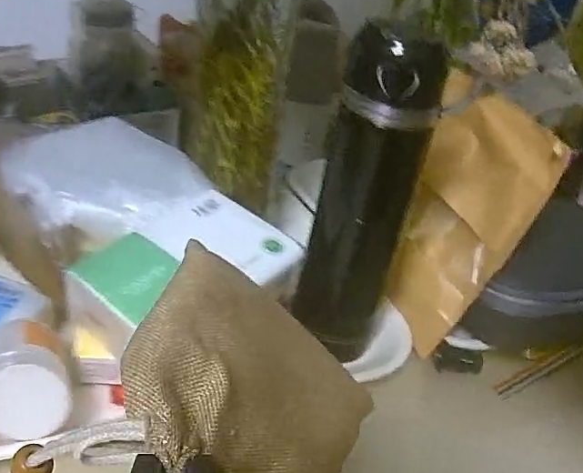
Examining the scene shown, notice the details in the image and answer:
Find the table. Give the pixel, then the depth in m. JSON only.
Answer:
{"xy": [501, 467], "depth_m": 0.435}

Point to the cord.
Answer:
(83, 444)

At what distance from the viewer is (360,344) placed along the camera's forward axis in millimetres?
492

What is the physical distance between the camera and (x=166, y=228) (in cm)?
43.4

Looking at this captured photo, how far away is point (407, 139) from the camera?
40.7cm

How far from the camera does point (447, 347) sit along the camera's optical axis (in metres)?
0.512

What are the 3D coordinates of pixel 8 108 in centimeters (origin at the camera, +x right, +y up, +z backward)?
(-32.0, 15.5, -72.3)

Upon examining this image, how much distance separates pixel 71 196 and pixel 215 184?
4.61 inches

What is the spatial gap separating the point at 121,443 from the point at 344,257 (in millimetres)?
188

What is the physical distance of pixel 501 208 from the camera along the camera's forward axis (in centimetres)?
48.5

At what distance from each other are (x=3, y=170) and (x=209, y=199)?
163 mm

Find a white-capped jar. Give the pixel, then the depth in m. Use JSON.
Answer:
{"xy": [28, 387], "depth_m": 0.350}

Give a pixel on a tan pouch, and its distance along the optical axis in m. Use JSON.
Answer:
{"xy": [242, 374], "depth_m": 0.147}

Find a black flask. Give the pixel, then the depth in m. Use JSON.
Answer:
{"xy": [369, 192], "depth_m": 0.425}

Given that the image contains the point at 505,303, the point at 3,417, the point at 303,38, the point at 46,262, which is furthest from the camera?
the point at 303,38

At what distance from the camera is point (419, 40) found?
38.6cm

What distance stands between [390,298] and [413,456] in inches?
5.77

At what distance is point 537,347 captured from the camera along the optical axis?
1.680 ft

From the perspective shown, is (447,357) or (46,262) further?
(447,357)

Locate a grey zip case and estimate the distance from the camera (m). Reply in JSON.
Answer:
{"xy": [565, 283], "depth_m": 0.498}

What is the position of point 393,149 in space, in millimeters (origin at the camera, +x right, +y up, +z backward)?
(63, 53, -409)

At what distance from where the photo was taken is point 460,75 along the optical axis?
528mm

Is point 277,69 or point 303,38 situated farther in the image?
point 303,38
